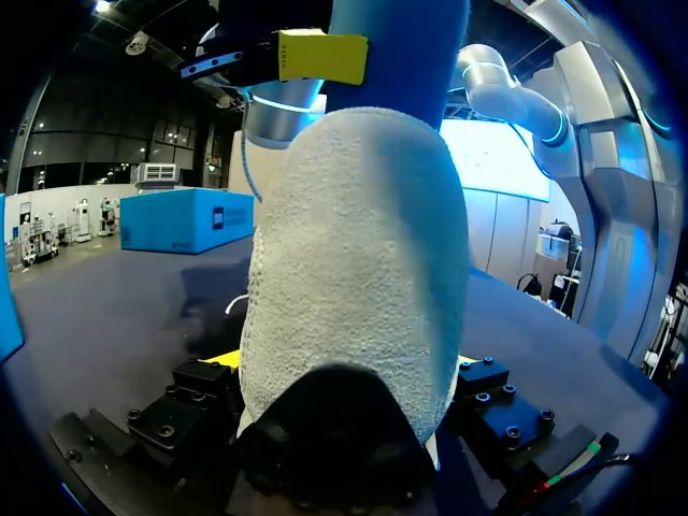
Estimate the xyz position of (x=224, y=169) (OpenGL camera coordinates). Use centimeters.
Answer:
(-372.1, 296.8, -603.5)

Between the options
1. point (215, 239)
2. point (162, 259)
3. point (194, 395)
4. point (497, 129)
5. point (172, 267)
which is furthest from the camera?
point (497, 129)

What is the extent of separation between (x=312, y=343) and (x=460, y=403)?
6.6cm

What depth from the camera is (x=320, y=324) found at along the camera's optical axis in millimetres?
64

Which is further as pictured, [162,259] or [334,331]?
[162,259]

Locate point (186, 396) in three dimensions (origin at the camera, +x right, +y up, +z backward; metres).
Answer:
(-0.059, -0.050, -0.060)

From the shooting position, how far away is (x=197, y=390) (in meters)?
0.066

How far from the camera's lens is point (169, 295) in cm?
21.3

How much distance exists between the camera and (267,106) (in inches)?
10.36

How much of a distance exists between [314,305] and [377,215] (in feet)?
0.108

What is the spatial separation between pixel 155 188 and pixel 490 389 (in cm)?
349.3

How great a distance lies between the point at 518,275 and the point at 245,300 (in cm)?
288.7

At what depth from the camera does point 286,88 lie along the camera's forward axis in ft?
0.799

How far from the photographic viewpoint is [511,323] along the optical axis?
20.7 cm

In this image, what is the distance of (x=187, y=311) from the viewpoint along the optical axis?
0.187m

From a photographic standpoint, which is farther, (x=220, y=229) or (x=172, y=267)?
(x=220, y=229)

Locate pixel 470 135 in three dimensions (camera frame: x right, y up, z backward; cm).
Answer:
(112.9, 112.3, -153.9)

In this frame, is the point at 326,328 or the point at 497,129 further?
the point at 497,129

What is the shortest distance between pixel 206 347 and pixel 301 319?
126 mm

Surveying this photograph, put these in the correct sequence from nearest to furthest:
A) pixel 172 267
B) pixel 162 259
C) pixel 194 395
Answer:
1. pixel 194 395
2. pixel 172 267
3. pixel 162 259

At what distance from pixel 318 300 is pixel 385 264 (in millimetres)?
22

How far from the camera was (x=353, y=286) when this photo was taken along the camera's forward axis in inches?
2.55

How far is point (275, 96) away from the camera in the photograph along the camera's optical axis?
0.251 m
